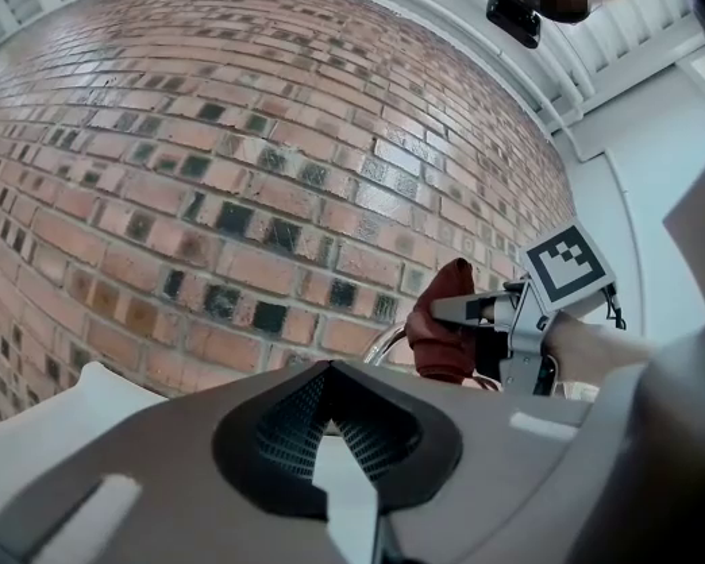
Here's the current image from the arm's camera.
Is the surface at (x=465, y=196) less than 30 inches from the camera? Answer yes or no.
yes
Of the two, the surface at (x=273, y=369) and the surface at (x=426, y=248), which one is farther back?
the surface at (x=426, y=248)
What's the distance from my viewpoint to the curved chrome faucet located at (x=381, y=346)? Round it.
around 9 inches
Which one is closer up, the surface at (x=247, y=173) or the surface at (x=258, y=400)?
the surface at (x=258, y=400)
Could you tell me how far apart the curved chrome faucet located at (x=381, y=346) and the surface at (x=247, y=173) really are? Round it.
around 12 inches
